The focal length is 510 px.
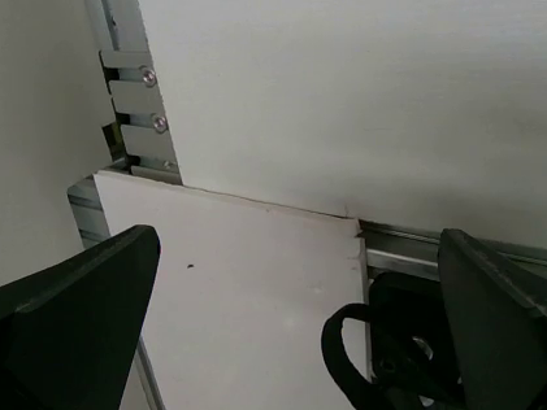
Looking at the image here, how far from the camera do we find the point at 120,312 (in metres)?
0.129

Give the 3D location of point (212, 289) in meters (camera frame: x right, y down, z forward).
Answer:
(-0.038, 0.054, 0.329)

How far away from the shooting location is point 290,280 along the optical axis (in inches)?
11.29

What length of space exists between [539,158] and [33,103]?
296 mm

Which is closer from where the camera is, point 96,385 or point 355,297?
point 96,385

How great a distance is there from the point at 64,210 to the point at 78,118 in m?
0.065

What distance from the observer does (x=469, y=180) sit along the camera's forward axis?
0.205m

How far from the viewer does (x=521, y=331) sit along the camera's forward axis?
0.085 m

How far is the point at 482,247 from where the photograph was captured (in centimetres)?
12.1

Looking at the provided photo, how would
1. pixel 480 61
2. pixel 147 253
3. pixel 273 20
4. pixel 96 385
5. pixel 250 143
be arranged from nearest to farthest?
1. pixel 96 385
2. pixel 147 253
3. pixel 480 61
4. pixel 273 20
5. pixel 250 143

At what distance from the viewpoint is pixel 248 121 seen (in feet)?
0.839

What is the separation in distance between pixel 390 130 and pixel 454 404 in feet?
0.494

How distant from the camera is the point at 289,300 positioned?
29.5 centimetres

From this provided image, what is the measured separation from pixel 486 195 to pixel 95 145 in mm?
274

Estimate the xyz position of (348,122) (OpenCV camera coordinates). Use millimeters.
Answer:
(34, -37, 224)

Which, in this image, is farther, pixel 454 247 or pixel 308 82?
pixel 308 82

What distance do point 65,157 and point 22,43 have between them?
0.079 m

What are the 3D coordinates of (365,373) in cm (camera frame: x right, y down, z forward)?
(5.1, 9.3, 28.3)

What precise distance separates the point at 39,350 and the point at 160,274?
0.261 m

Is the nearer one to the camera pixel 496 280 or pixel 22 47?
pixel 496 280

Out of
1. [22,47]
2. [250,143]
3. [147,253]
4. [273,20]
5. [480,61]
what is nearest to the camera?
[147,253]

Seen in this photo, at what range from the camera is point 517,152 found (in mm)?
189

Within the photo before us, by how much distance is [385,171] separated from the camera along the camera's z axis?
0.226 meters
